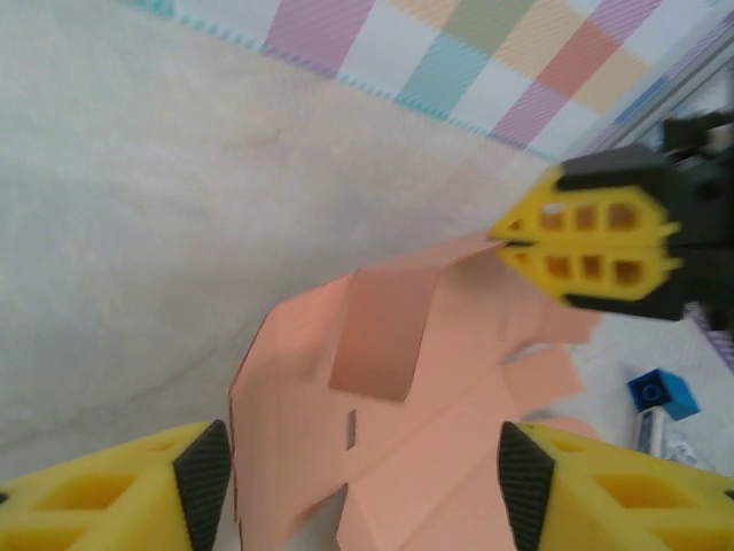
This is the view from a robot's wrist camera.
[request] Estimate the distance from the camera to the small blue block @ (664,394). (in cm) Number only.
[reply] 37.4
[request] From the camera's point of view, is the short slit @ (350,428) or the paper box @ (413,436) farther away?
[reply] paper box
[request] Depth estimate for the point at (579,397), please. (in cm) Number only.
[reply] 35.4
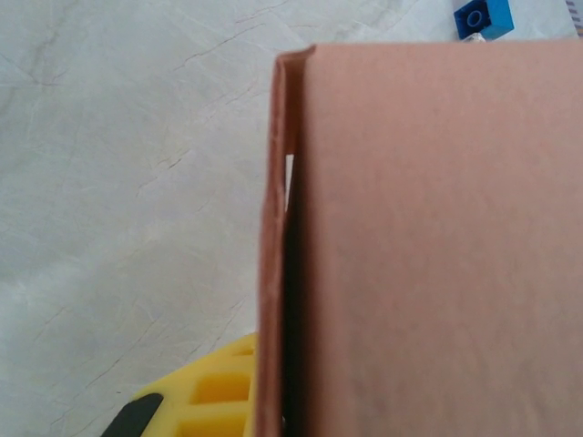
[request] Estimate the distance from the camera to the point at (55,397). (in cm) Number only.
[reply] 15.4
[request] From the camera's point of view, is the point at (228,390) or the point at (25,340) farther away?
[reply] point at (25,340)
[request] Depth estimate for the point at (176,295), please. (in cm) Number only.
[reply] 18.5
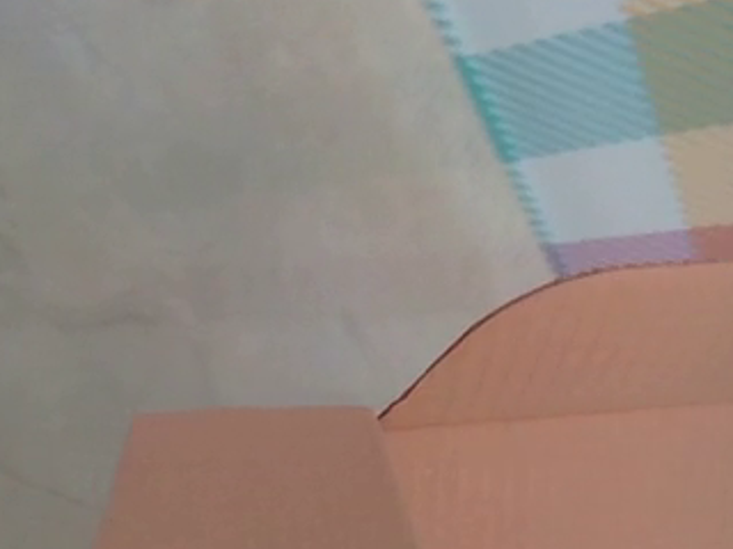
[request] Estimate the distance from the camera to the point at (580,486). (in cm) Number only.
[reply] 15.4
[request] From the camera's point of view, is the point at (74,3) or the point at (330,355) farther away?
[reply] point at (330,355)
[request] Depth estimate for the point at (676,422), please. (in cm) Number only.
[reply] 15.6
